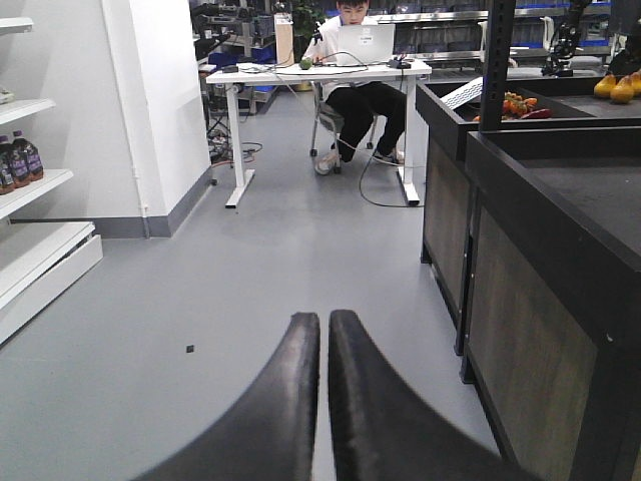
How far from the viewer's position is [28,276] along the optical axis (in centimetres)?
186.7

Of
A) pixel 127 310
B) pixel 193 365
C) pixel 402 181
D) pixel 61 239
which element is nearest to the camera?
pixel 193 365

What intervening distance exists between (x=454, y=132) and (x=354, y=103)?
1868 millimetres

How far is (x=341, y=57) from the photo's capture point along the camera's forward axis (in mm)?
2779

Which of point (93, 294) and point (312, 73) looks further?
point (312, 73)

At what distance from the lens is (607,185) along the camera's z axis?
1.01 m

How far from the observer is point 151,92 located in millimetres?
2346

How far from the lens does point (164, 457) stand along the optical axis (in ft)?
4.21

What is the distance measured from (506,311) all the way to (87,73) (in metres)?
2.03

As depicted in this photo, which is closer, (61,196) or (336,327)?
(336,327)

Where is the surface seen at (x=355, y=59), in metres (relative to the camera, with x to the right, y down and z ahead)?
(0.209, -0.926, 2.782)

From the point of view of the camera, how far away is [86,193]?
8.100ft

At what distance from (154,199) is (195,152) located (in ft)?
2.01

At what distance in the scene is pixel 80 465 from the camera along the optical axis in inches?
50.01

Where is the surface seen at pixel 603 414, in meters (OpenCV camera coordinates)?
(0.407, 0.270, 0.711)

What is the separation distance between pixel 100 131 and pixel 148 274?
28.51 inches

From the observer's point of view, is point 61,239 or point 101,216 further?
point 101,216

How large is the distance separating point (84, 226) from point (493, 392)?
185.6cm

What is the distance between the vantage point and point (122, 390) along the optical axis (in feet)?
4.97

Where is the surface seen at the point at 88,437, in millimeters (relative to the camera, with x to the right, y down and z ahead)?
(-617, 573, 1352)

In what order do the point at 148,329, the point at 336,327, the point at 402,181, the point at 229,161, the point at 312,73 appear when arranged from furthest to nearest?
the point at 229,161, the point at 402,181, the point at 312,73, the point at 148,329, the point at 336,327

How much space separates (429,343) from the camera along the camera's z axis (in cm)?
165.6

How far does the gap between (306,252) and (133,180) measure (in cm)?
91.9
